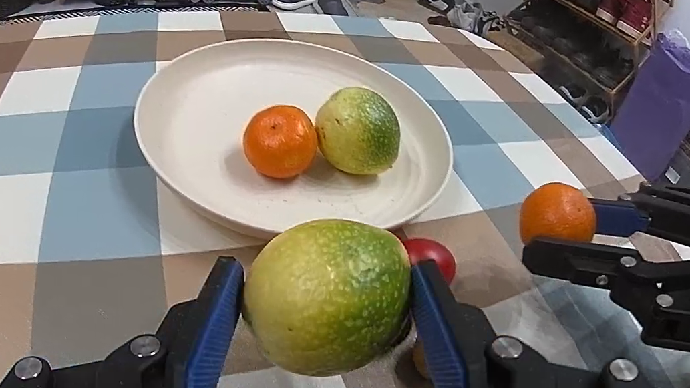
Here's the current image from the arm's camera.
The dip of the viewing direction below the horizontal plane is 43 degrees.
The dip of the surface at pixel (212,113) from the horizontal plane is 5 degrees.
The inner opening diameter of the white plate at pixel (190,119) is 18.9 cm.
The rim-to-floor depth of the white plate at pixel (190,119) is 2.4 cm.
